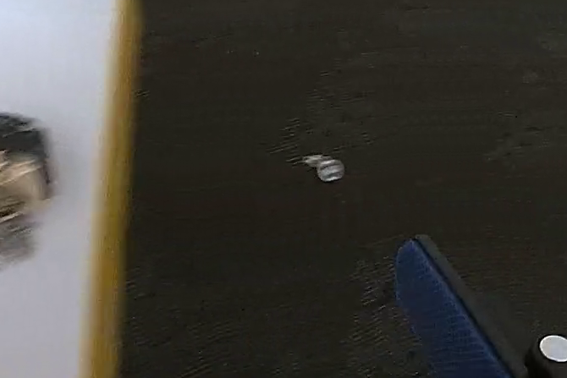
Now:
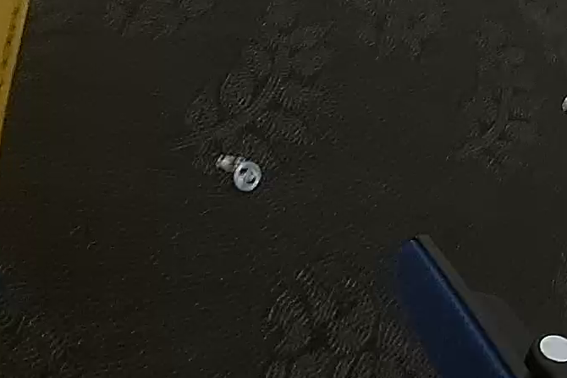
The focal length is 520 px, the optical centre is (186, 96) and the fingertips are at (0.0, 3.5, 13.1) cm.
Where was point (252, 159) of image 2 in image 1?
[334, 157]
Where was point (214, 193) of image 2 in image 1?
[304, 184]
